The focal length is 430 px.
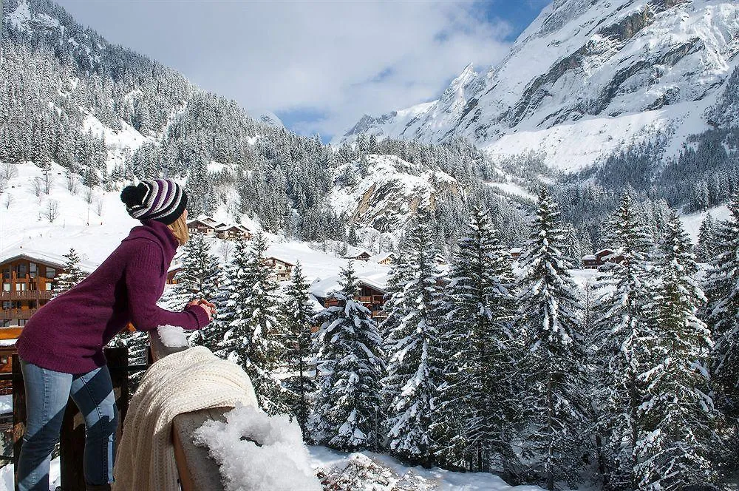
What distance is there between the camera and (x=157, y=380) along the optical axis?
1319 mm

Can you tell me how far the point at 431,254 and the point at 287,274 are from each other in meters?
47.7

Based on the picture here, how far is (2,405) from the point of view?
3883 millimetres

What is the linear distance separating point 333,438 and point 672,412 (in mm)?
13456

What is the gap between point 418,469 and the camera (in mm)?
14875

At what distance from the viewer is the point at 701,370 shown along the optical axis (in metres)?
17.3

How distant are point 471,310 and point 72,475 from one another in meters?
17.2

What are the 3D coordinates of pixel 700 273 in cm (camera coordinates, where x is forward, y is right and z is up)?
(3706, 2872, -247)

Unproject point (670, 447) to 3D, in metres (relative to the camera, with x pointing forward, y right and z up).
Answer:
(16.20, 11.43, -7.67)

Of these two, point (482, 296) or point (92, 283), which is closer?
point (92, 283)

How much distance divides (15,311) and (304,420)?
843 inches

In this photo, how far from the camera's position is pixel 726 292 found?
62.8 feet

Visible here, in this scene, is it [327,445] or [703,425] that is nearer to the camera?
[703,425]

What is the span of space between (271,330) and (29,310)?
19.6 m

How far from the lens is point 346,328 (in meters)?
20.1

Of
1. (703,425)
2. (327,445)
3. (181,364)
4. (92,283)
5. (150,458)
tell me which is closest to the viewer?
(150,458)

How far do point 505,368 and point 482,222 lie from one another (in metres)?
6.35

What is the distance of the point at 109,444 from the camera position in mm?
2486

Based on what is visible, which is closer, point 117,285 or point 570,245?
point 117,285

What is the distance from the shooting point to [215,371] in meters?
1.21

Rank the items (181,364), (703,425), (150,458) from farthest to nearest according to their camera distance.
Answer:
1. (703,425)
2. (181,364)
3. (150,458)

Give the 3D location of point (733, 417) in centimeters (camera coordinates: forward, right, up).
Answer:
(1906, 1626, -767)

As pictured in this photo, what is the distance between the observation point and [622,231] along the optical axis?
16953 millimetres
